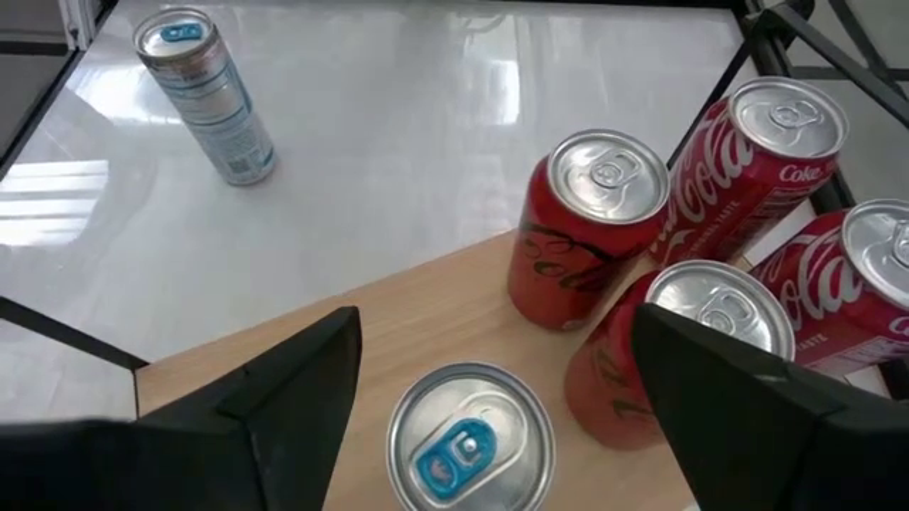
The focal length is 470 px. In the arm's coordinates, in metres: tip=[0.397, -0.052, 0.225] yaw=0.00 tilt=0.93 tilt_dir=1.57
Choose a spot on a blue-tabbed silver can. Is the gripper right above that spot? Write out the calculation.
Blue-tabbed silver can: at (470, 437)
Where the gripper would land: (484, 391)
Gap right in the image ≈ -0.004 m
Gap up in the image ≈ -0.014 m
Image right, in the arm's axes = (cos(yaw), sin(yaw)) = (cos(0.00), sin(0.00)) = (1.000, 0.000)
Image up, in the arm's axes = (-sin(yaw), cos(yaw)) = (0.000, 1.000)
Move = gap right * image right + gap up * image up = -0.004 * (1.000, 0.000) + (-0.014) * (0.000, 1.000) = (-0.004, -0.014) m
Goal = tip + move = (0.397, -0.052) + (-0.004, -0.014) = (0.393, -0.066) m
Length of the move = sqrt((-0.004)^2 + (-0.014)^2) = 0.015 m
Lined up (within 0.02 m)? 0.015 < 0.02, so yes
